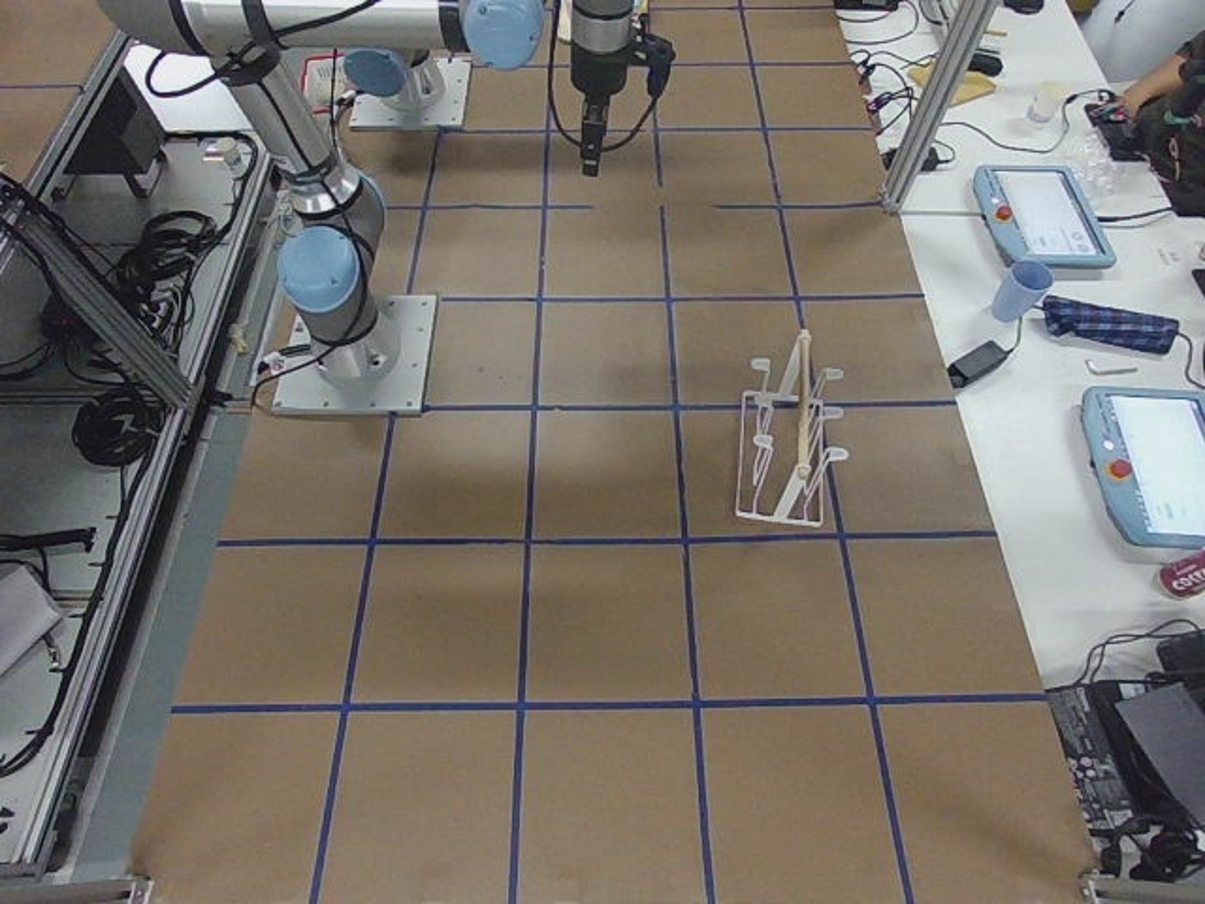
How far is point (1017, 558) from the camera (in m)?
1.123
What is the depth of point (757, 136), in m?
1.520
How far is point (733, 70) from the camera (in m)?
1.638
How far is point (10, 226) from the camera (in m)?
1.376
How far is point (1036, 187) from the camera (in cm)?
151.6
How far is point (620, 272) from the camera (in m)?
1.333
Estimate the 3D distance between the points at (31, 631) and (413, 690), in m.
1.265
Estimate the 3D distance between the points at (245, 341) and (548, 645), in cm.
175.9
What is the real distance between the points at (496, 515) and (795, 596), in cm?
46.7
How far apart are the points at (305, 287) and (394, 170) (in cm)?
56.8
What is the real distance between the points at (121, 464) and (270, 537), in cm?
111.8
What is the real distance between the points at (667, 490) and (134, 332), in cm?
147.8
